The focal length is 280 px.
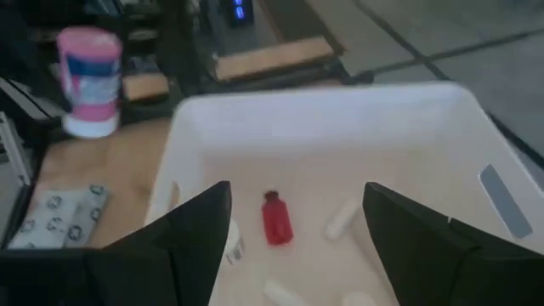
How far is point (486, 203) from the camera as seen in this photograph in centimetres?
33.6

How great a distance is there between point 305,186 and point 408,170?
18.1 centimetres

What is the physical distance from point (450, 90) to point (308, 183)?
26.1 centimetres

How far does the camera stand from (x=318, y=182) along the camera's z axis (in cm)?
50.0

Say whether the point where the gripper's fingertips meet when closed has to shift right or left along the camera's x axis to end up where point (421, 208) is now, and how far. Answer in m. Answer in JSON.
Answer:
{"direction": "right", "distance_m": 0.035}

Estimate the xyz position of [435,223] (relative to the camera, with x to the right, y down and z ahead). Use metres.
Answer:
(0.044, 0.020, 0.072)

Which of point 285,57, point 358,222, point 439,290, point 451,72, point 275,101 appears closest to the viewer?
point 439,290

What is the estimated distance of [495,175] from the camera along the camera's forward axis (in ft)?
1.05

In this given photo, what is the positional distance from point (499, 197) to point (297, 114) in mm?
259

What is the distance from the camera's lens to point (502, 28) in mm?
2169

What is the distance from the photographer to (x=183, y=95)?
0.65m

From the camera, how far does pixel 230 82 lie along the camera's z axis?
68.2 cm

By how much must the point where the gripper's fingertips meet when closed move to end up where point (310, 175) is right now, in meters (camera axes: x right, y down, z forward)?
(0.059, 0.027, 0.374)

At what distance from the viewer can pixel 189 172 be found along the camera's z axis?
1.185ft

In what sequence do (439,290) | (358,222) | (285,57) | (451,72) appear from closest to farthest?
(439,290) → (358,222) → (285,57) → (451,72)

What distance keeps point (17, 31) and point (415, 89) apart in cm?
40.0

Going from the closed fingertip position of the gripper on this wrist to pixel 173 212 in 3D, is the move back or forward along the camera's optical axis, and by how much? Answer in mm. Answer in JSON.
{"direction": "back", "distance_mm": 33}

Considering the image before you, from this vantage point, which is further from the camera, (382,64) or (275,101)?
(382,64)

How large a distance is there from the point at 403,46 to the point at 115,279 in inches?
97.33

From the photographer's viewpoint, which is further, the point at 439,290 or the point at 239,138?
the point at 239,138

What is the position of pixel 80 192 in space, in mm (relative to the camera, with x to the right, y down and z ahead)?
(-336, 76, 477)

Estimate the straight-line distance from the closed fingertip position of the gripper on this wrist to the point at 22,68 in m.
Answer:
0.26

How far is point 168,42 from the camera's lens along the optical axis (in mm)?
308

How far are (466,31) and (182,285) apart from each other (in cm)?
283.7

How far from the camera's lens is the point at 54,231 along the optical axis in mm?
432

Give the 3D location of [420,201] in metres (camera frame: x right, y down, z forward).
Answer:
(0.250, 0.086, 0.456)

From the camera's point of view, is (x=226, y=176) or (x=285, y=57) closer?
(x=226, y=176)
